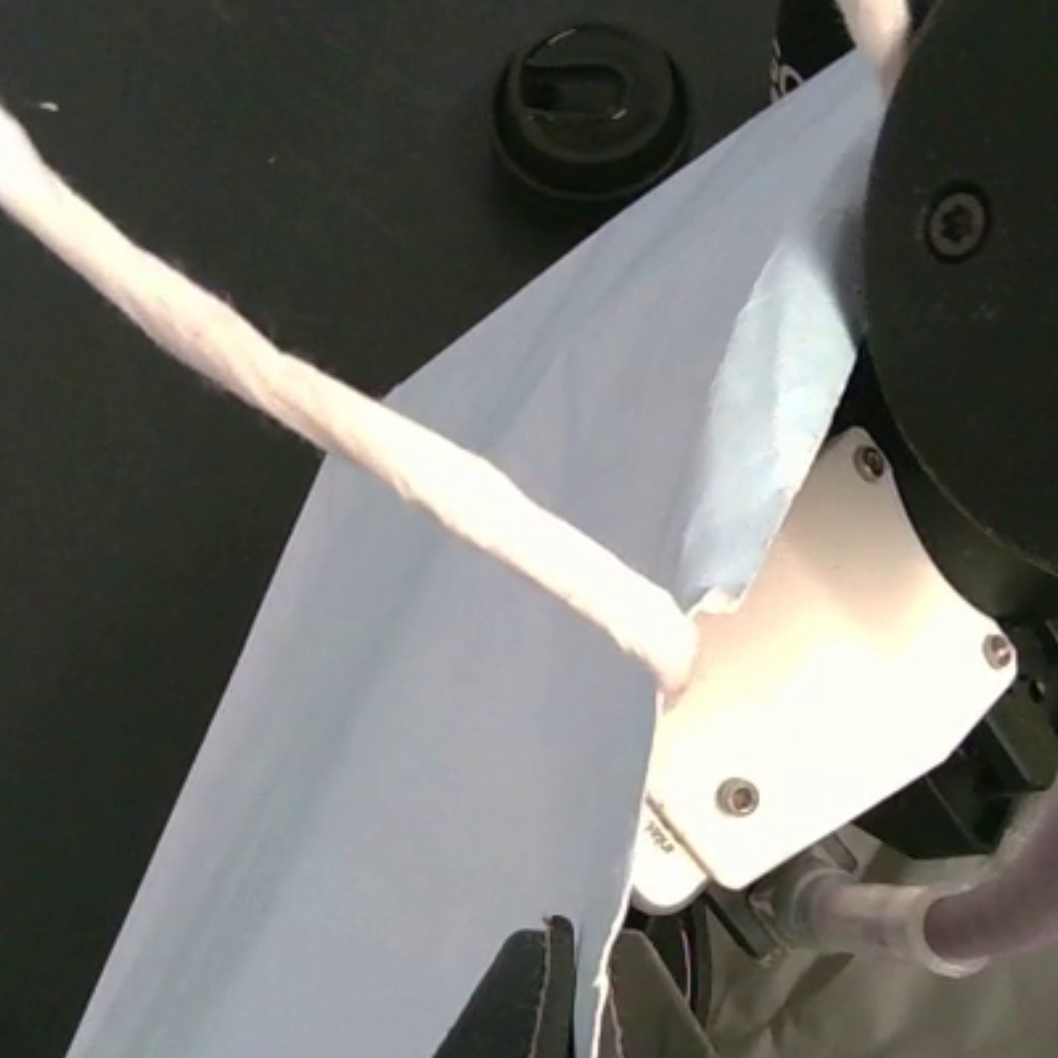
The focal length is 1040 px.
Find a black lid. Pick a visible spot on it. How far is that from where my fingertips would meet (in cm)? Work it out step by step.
Where the fingertips would meet: at (577, 986), depth ≈ 9.6 cm
Black lid: at (588, 109), depth ≈ 43.6 cm
Forward = object depth - fingertip depth = 43.6 - 9.6 = 34.0 cm
Right of the fingertips ≈ 0.7 cm
Down from the fingertips ≈ -25.1 cm
Total distance = √(forward² + right² + down²) = √(34.0² + 0.7² + (-25.1)²) = 42.3 cm
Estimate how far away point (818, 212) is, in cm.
10.9
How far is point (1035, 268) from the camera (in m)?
0.082
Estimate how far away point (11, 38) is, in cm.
49.7
